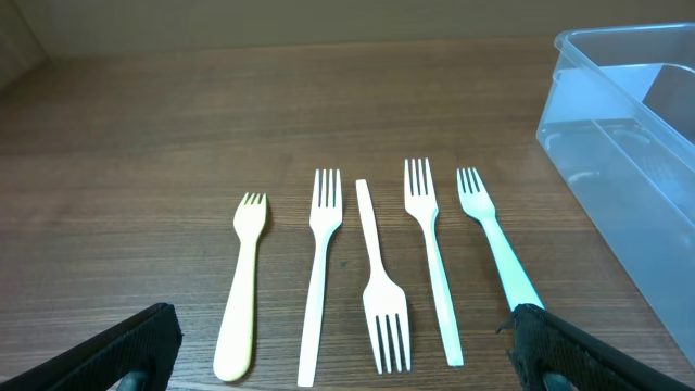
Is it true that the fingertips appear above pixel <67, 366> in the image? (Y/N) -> Y
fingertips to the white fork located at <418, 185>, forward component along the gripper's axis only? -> Roughly 8.7 inches
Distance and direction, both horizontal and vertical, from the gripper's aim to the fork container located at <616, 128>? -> 7.3 inches to the right, then 0.3 inches up
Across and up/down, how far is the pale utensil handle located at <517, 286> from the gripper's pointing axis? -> 4.5 inches to the right, then 3.4 inches down
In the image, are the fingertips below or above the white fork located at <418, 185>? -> Below
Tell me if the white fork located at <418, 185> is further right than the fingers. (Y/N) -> Y
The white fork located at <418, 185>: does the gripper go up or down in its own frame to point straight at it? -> Down
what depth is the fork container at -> Roughly 9.5 inches
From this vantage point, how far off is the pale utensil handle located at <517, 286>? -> Roughly 9.3 inches
